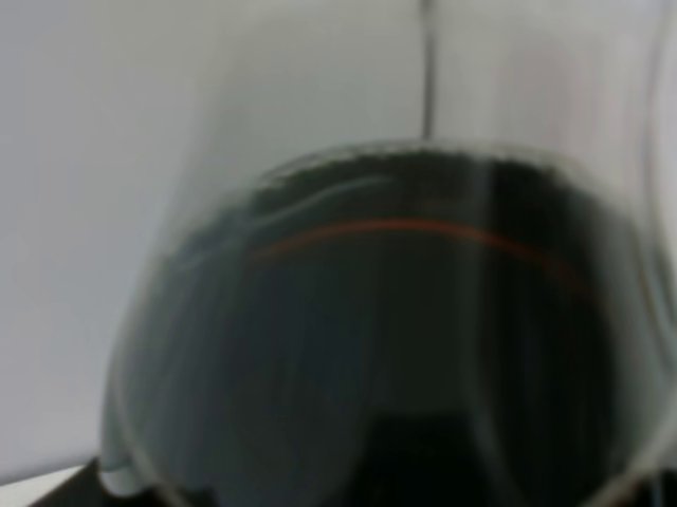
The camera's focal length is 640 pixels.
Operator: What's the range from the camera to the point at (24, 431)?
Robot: Around 25.9cm.
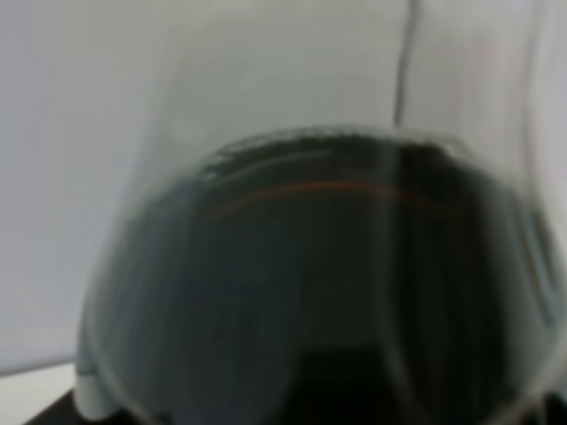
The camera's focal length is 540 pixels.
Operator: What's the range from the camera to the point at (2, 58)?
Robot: Around 22.6cm.
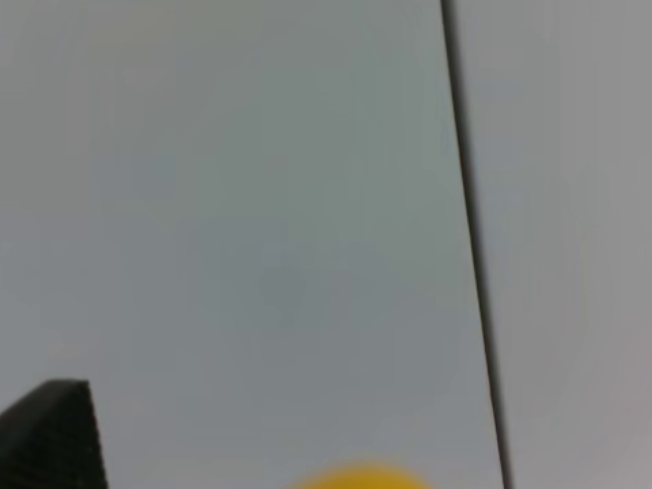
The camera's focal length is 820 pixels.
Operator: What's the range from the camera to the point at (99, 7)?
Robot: Around 21.0cm.
